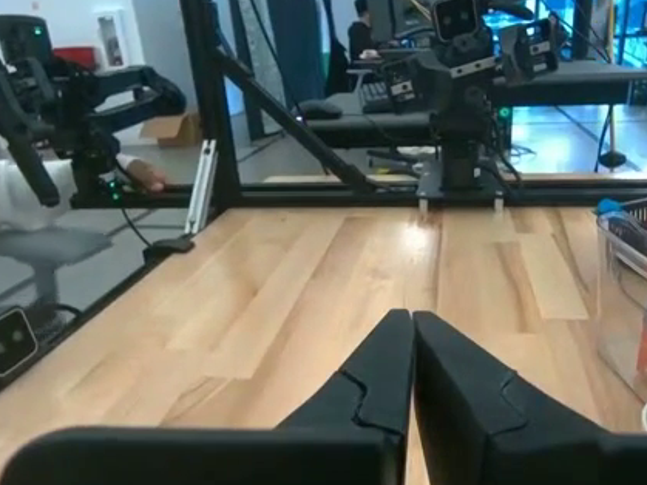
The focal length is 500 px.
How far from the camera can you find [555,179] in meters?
0.732

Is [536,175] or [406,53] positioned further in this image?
[536,175]

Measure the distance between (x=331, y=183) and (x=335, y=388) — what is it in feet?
2.500

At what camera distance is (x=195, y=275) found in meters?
0.587

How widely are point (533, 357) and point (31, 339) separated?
41.5cm

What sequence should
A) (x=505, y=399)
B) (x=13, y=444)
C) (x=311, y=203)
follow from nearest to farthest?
(x=505, y=399) → (x=13, y=444) → (x=311, y=203)

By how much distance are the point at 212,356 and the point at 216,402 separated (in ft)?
0.209

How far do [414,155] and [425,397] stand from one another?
105.2cm

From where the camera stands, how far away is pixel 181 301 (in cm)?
52.9

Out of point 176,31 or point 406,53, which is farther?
point 176,31

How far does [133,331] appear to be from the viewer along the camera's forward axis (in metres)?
0.482

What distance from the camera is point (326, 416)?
62mm

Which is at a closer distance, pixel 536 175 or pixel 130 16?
pixel 536 175

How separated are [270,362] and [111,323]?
0.185 m

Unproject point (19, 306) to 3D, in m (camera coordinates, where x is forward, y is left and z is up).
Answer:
(0.437, 0.249, -0.053)

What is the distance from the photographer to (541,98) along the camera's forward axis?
1.011 metres

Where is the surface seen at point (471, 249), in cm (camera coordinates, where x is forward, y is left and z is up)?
(57.5, -17.5, -0.8)

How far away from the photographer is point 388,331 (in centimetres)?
9.1

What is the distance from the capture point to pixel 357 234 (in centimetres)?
65.6

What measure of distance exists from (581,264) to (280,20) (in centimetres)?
488.6

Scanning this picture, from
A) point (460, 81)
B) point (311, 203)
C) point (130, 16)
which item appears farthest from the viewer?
point (130, 16)

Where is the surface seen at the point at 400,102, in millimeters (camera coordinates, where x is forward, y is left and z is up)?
(565, -89, 159)

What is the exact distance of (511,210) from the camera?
26.88 inches
